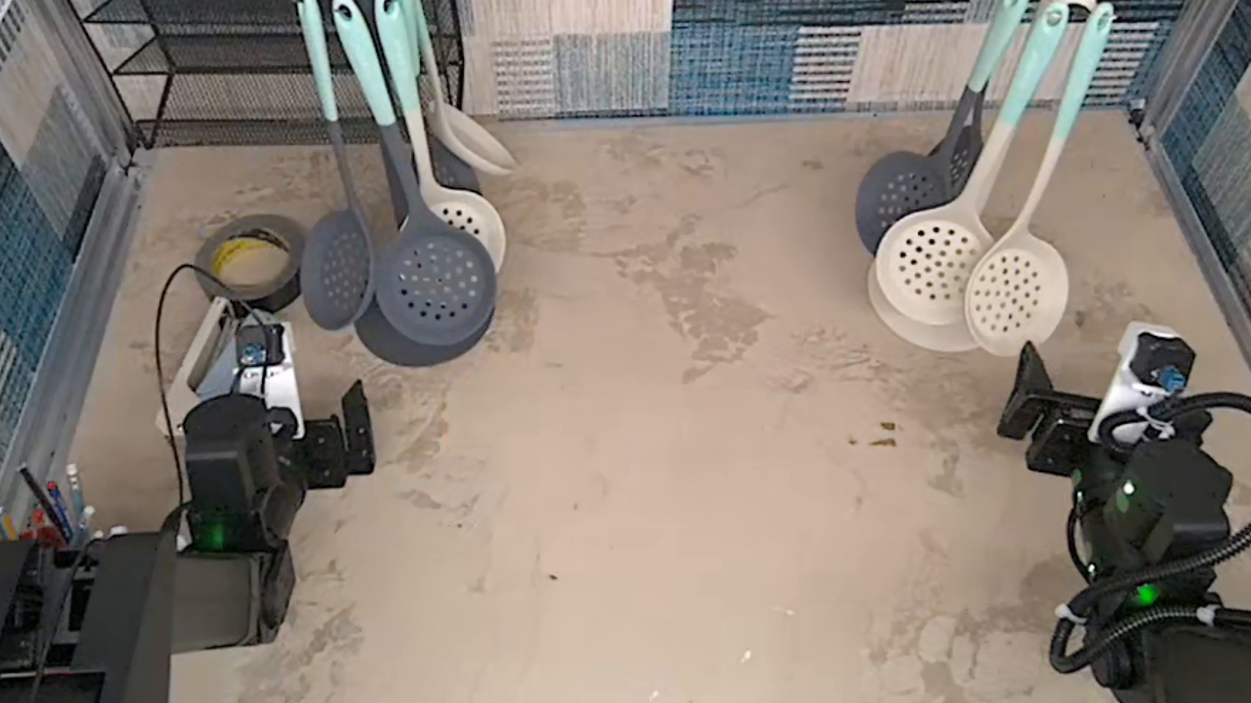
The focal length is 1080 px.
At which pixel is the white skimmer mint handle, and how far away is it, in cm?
(474, 143), 106.5 cm
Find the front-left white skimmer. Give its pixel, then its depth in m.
(464, 222), 0.955 m
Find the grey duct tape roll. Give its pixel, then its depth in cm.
(272, 302), 106.9 cm
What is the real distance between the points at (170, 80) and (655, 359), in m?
0.60
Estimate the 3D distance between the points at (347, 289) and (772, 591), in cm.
43.4
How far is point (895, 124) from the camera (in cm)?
123.7
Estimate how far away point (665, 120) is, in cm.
125.7
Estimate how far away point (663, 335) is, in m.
1.06
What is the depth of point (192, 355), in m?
1.00
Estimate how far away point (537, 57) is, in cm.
120.0
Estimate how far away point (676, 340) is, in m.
1.05
